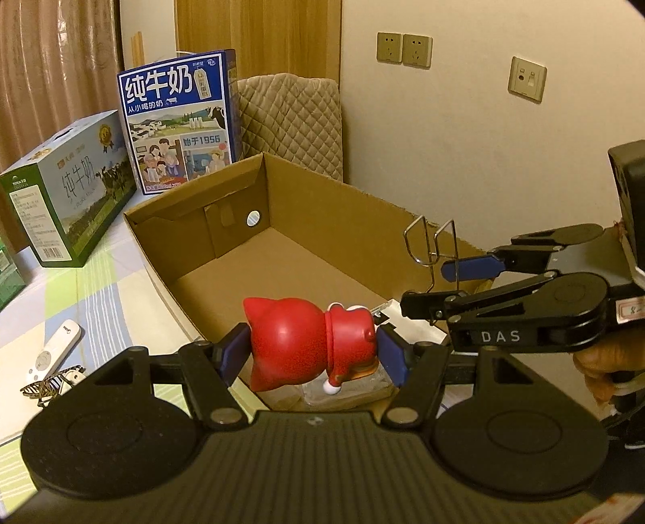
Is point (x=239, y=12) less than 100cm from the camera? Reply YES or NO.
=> YES
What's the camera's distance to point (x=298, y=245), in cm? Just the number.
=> 44.8
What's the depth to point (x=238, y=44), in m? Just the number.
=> 0.565
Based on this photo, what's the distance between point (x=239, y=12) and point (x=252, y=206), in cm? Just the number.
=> 50.9
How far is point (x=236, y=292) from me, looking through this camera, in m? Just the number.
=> 0.375
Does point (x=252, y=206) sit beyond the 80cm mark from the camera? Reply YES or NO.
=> NO
